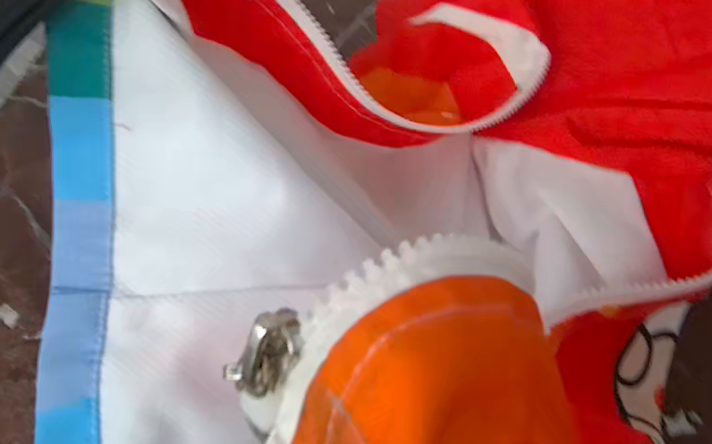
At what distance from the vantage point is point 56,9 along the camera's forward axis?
20.0 centimetres

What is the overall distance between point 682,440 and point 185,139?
239mm

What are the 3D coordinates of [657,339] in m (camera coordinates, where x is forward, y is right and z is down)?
(0.269, 0.133, 0.048)

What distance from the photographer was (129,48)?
205 mm

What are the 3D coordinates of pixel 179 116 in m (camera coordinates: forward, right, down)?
(0.204, -0.060, -0.034)

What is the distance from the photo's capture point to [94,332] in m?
0.218

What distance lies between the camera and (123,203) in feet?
0.698

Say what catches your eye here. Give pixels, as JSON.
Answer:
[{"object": "metal zipper slider", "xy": [266, 354]}]

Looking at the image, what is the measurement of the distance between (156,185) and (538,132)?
0.212 metres

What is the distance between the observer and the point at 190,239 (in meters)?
0.210

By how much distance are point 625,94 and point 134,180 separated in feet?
0.885

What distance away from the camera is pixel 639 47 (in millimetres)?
355

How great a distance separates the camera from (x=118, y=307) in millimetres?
217

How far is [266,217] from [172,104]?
49 mm

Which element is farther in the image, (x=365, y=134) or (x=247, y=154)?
(x=365, y=134)

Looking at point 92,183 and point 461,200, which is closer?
point 92,183

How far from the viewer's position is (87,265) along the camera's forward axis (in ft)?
0.712

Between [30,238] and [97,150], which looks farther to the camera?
[30,238]
